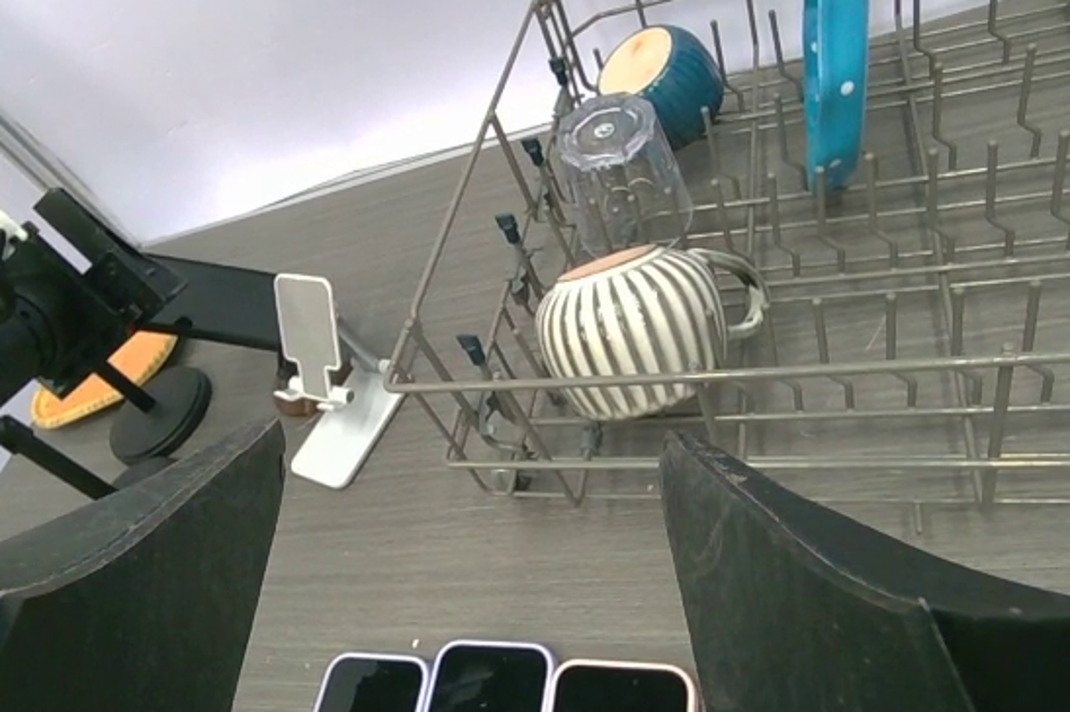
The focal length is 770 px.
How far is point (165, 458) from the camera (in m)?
0.691
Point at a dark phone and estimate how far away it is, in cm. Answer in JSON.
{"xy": [486, 707], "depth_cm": 41.1}
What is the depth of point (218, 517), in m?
0.116
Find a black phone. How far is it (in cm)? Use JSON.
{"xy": [372, 693], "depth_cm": 44.7}
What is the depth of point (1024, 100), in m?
0.458
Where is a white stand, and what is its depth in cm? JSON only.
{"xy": [358, 407], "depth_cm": 61.4}
